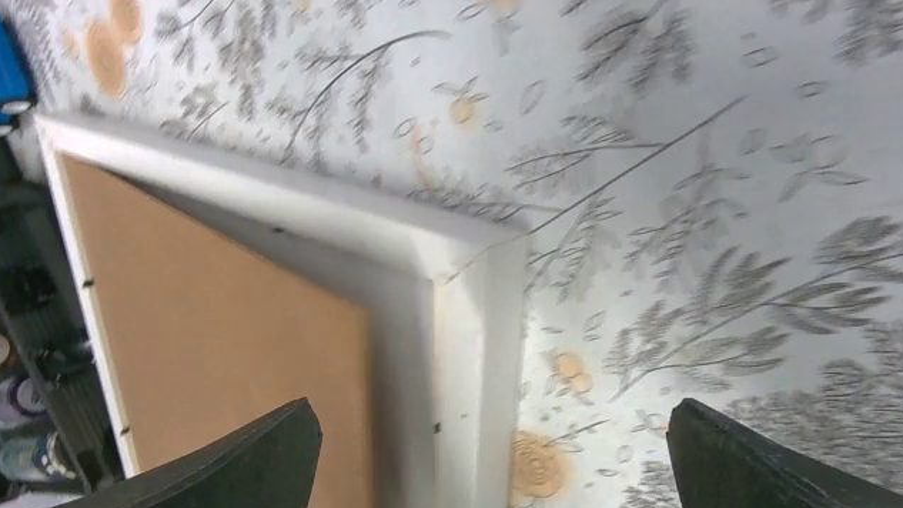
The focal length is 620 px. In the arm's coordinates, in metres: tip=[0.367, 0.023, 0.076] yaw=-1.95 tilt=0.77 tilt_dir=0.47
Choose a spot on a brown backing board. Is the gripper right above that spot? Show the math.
Brown backing board: at (230, 338)
Where the gripper would land: (625, 323)
Offset right in the picture: about -0.193 m
Offset up in the picture: about -0.042 m
Picture right, in the arm's axes = (cos(yaw), sin(yaw)) = (cos(-1.95), sin(-1.95)) = (-0.370, -0.929)
Picture up, in the arm's axes = (-sin(yaw), cos(yaw)) = (0.929, -0.370)
Move = offset right * picture right + offset up * picture up = -0.193 * (-0.370, -0.929) + (-0.042) * (0.929, -0.370) = (0.032, 0.195) m
Target = tip + move = (0.367, 0.023) + (0.032, 0.195) = (0.399, 0.218) m
Distance to move = sqrt(0.032^2 + 0.195^2) = 0.198 m
Lined up (within 0.02 m)? 0.198 >= 0.02, so no
